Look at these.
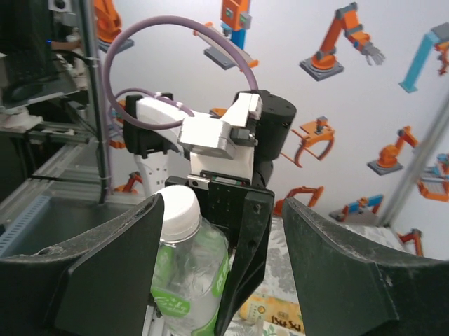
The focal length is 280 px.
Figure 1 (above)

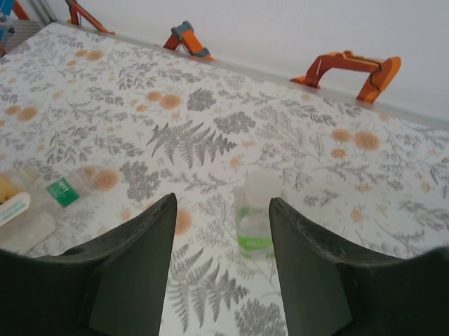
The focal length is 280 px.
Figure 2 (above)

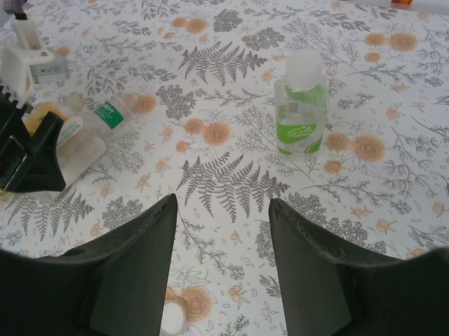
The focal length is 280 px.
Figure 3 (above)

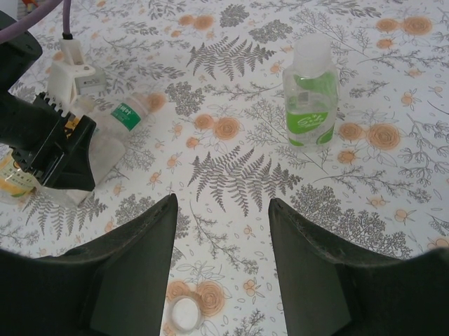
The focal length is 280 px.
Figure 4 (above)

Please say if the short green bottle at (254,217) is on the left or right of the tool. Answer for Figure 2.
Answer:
Right
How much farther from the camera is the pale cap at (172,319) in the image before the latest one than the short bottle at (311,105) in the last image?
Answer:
0.049 m
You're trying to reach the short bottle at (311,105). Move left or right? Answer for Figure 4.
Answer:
Right
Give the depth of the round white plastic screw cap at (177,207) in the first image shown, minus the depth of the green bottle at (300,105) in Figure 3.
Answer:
-0.111 m
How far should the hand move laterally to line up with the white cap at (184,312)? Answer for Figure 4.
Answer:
Left by 0.048 m
